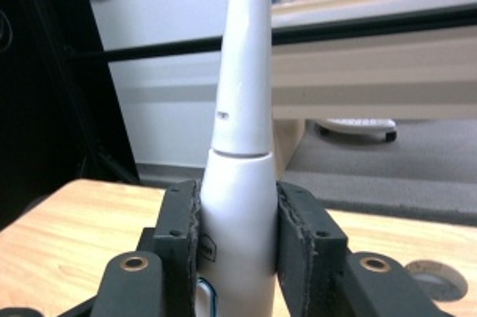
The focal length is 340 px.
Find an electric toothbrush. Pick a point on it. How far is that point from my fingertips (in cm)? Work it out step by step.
Where the fingertips would meet: pixel (233, 207), depth ≈ 11.2 cm
Electric toothbrush: pixel (237, 192), depth ≈ 8.7 cm
Ahead = object depth − fingertip depth = 8.7 − 11.2 = -2.5 cm
Right of the fingertips ≈ -0.1 cm
Down from the fingertips ≈ -0.5 cm
Total distance = √(ahead² + right² + down²) = √((-2.5)² + (-0.1)² + (-0.5)²) = 2.6 cm
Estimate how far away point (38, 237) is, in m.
0.48
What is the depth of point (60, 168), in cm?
145.7
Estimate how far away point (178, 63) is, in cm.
129.4
